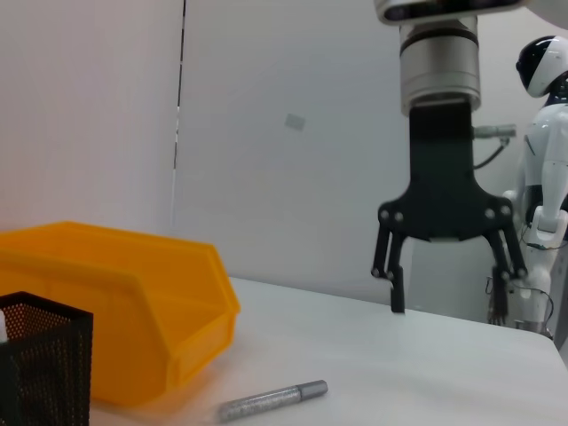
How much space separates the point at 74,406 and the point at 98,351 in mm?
96

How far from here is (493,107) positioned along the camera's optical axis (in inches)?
95.29

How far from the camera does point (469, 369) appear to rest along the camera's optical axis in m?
0.602

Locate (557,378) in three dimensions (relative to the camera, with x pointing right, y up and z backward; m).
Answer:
(0.308, -0.180, -0.600)

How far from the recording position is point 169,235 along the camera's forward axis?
92.4 cm

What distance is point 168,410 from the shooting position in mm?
459

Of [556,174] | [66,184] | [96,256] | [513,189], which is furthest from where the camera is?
[513,189]

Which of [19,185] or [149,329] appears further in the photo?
[19,185]

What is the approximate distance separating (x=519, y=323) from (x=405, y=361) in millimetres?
1358

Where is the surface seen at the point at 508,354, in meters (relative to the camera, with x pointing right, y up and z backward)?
(0.279, -0.168, -0.660)

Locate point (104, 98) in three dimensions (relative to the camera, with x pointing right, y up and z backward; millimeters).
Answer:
(-226, 154, -710)

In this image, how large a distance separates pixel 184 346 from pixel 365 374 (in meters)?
0.217

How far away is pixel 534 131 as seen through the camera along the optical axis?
74.53 inches

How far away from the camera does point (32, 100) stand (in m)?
0.596

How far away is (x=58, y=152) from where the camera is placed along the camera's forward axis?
646 millimetres

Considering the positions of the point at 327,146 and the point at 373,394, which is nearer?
the point at 373,394

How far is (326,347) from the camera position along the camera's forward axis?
2.059ft

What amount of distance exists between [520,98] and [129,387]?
2.369 meters

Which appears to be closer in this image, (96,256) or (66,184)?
(96,256)

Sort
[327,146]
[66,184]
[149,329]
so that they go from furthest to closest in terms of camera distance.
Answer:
[327,146] → [66,184] → [149,329]

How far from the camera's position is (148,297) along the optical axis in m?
0.422

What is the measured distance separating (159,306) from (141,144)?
328 millimetres

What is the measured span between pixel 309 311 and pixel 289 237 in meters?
0.152
